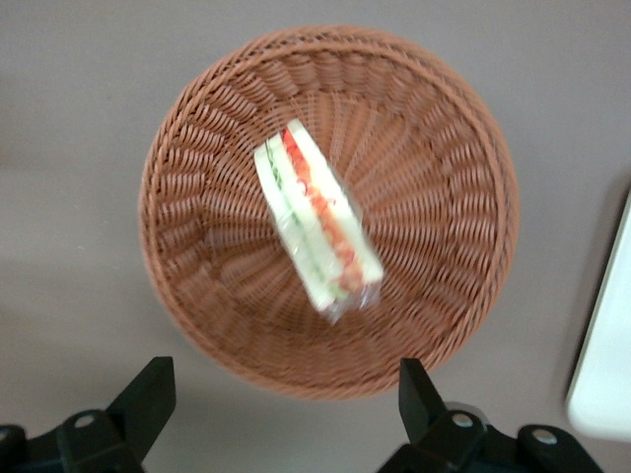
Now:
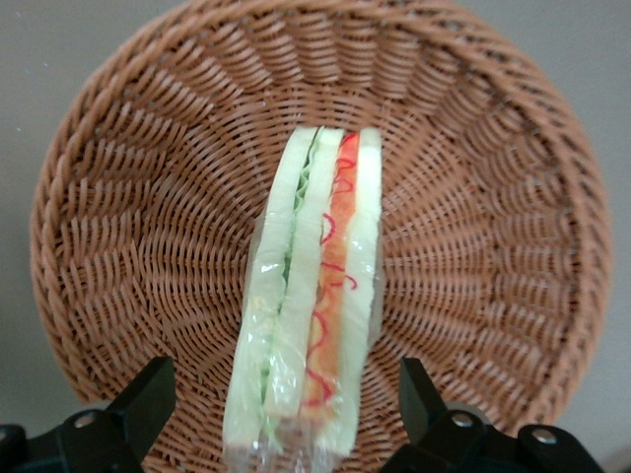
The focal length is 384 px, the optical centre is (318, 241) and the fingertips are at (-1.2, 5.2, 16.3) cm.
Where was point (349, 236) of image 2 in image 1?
[315, 181]
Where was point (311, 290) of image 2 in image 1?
[314, 219]
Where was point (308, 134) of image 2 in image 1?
[262, 148]
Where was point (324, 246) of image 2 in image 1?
[308, 196]
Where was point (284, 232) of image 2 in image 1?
[283, 203]
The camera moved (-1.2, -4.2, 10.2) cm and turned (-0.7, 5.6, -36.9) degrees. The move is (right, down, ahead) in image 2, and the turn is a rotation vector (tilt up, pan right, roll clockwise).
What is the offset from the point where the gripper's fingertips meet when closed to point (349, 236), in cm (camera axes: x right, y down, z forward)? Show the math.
Same point in image 1: (315, 181)
Lens distortion: small
Without the rotation = (315, 181) rotated by (0.7, -5.6, 36.9) degrees = (318, 175)
Disparity in y = 175 - 236 = -61 px
Pixels from centre = 175 - 241 = -66 px
Depth = (focal length * move down - pixels from centre * move ahead) / disparity = (384 * (-4.2) - (-66) * 10.2) / (-61) = (-1612.8 - (-673.2)) / (-61) = -939.6 / (-61) = 15.4 cm
Right of the camera = (x - centre x) * depth / focal length = (349 - 318) * 15.4 / 384 = 1.2 cm
Down from the camera = (y - centre y) * depth / focal length = (236 - 241) * 15.4 / 384 = -0.2 cm
Offset = (right, down, depth) - fingertips = (1.2, -0.2, 15.4) - (-1.2, 5.2, 16.3) = (2.4, -5.4, -0.9) cm
Between the fingers? no
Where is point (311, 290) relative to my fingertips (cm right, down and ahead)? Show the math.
Same point in image 1: (314, 219)
Lens distortion: small
Without the rotation = (314, 219) rotated by (0.7, -5.6, 36.9) degrees = (294, 205)
Disparity in y = 205 - 290 = -85 px
Pixels from centre = 205 - 241 = -36 px
Depth = (focal length * move down - pixels from centre * move ahead) / disparity = (384 * (-4.2) - (-36) * 10.2) / (-85) = (-1612.8 - (-367.2)) / (-85) = -1245.6 / (-85) = 14.7 cm
Right of the camera = (x - centre x) * depth / focal length = (311 - 318) * 14.7 / 384 = -0.3 cm
Down from the camera = (y - centre y) * depth / focal length = (290 - 241) * 14.7 / 384 = 1.9 cm
Offset = (right, down, depth) - fingertips = (-0.3, 1.9, 14.7) - (-1.2, 5.2, 16.3) = (0.9, -3.3, -1.6) cm
Between the fingers? no
